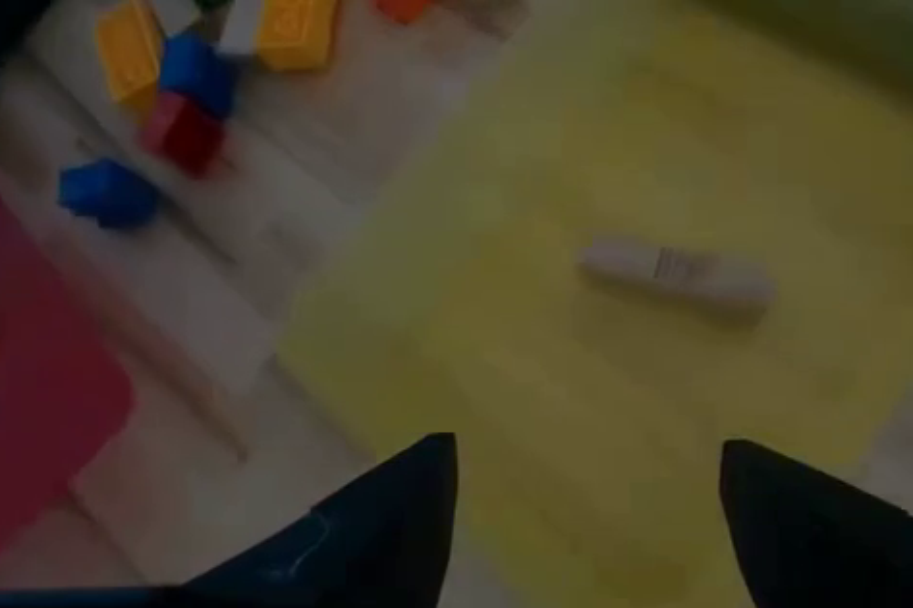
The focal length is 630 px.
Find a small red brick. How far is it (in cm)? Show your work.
Position in the image: (180, 132)
Endpoints: (167, 157), (198, 108)
Apparent size = √((198 − 167)² + (157 − 108)²) = 58 px
Actual size ≈ 3.1 cm
Depth = focal length × actual size / apparent size = 630 × 3.1 / 58 = 33.7 cm
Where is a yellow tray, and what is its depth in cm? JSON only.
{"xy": [657, 126], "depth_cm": 29.2}
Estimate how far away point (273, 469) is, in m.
0.296
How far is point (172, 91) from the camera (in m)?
0.326
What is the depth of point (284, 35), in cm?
33.0
